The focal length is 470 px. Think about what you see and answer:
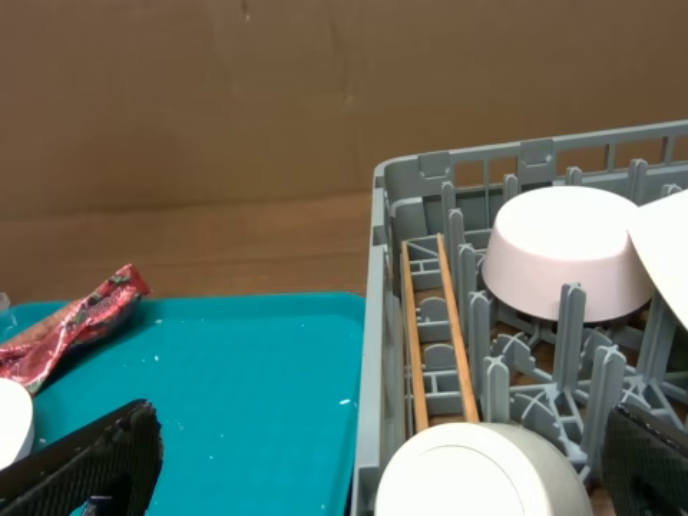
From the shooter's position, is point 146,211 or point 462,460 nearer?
point 462,460

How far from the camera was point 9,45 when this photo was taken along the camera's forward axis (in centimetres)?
63.3

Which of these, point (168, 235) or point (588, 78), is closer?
point (588, 78)

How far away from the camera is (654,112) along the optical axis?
503 millimetres

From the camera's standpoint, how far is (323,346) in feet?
1.24

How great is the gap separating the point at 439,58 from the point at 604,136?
21.5cm

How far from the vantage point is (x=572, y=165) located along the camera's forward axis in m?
0.42

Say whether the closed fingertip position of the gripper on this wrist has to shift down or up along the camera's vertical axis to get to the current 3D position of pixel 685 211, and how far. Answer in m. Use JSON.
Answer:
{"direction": "up", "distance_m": 0.060}

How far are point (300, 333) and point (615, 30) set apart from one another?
0.45 metres

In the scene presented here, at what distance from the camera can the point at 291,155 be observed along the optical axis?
0.63 m

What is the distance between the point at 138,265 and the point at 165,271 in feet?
0.16

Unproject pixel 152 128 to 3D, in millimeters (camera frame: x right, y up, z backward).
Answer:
(-258, 176, -650)

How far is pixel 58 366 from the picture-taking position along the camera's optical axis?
421mm

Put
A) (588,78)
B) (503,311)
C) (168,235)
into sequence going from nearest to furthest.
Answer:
(503,311) → (588,78) → (168,235)

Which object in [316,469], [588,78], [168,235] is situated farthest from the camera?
[168,235]

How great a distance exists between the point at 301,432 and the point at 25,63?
0.63 meters

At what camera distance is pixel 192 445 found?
318 millimetres

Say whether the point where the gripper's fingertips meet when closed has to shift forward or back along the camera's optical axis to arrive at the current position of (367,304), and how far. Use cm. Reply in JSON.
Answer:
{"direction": "forward", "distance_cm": 15.1}

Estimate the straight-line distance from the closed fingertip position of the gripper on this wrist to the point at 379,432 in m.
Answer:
0.09

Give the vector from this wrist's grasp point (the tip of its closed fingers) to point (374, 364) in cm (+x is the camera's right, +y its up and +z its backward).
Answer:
(0.7, -1.3, -11.4)

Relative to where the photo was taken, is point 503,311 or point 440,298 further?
point 440,298

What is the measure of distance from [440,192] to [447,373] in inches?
7.55

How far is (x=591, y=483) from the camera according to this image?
23.5cm

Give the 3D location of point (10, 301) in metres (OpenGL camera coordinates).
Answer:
(-0.370, -0.049, -0.545)

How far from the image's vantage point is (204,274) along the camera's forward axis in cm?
52.1

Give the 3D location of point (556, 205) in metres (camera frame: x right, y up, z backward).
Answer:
(0.147, 0.036, -0.310)

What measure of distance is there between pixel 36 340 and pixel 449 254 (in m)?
0.38
